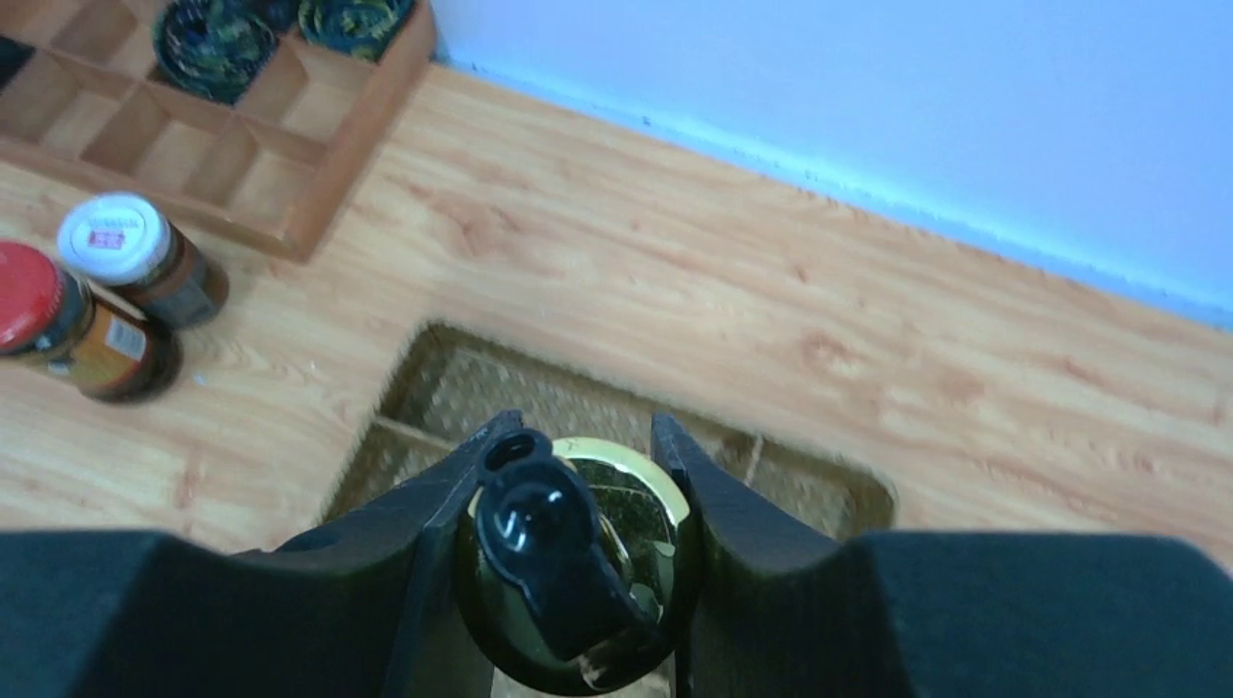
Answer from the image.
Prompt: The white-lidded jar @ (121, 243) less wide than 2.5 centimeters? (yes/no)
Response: No.

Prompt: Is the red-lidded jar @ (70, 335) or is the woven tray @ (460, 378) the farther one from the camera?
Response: The woven tray.

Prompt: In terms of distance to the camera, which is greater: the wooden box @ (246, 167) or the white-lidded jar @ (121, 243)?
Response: The wooden box.

